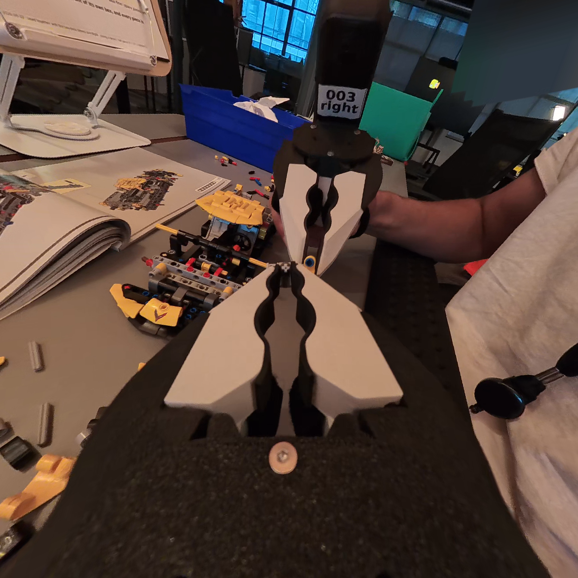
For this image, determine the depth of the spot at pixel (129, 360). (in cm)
17.7
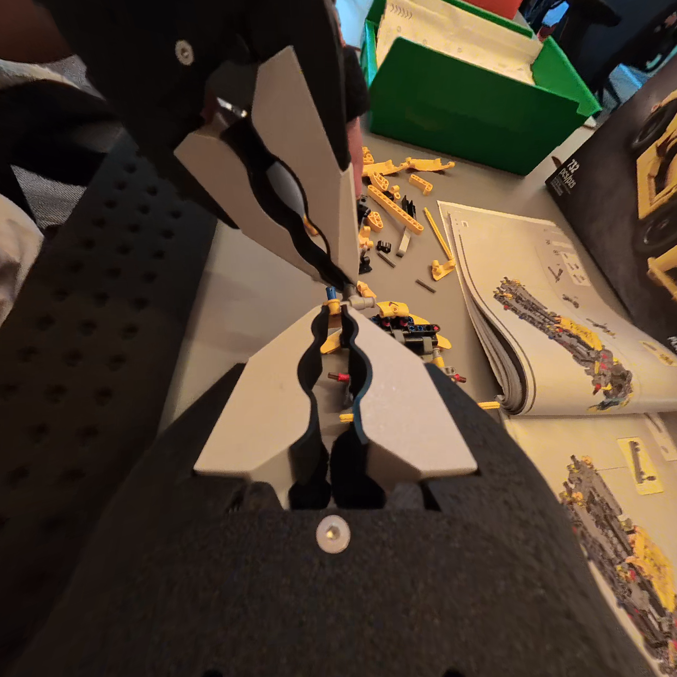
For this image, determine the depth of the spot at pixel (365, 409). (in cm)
7.9
